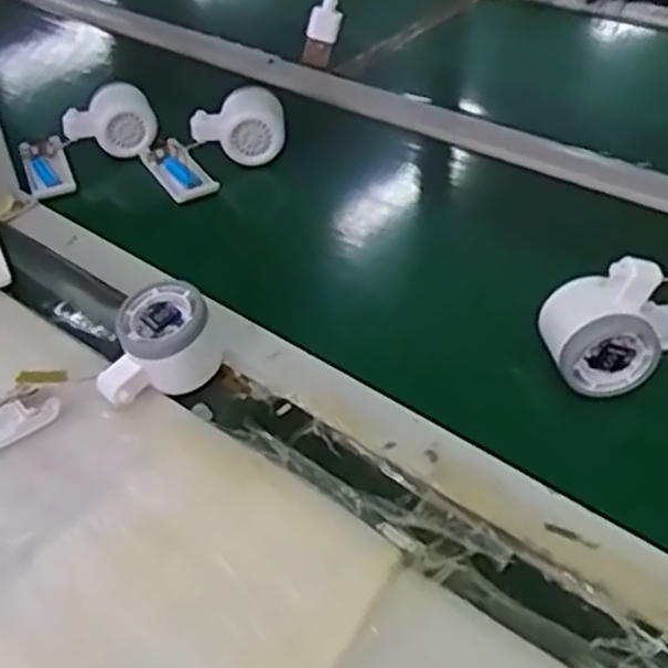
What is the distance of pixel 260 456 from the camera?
50.2 cm

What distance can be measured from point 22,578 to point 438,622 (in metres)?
0.218

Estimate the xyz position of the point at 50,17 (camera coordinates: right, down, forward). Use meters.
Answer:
(-0.372, -0.415, 1.075)

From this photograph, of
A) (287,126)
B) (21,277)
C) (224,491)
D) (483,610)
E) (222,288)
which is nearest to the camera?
(483,610)

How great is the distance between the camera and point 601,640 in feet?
1.383

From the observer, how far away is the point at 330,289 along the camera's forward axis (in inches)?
34.34

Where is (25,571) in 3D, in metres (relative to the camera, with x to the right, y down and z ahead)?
(-0.165, 0.127, 0.454)

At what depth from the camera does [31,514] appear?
0.478 m

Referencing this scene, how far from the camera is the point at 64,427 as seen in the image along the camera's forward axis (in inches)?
20.73

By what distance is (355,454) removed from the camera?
510 millimetres

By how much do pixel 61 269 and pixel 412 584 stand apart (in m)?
0.367

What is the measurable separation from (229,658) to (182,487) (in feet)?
0.344

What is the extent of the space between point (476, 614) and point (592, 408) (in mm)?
200

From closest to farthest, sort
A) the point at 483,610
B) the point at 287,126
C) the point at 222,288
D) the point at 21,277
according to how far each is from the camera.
the point at 483,610
the point at 21,277
the point at 287,126
the point at 222,288

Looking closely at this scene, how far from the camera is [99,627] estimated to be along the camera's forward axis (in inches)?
16.72

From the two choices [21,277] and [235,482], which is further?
[21,277]

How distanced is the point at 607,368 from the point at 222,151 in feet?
1.326

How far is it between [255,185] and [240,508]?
1.301 ft

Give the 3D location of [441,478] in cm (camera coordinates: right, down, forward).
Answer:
(6.0, 8.2, 49.4)

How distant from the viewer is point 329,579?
44.0 centimetres

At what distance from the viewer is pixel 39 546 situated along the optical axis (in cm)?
46.3

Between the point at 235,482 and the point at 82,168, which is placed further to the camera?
the point at 82,168
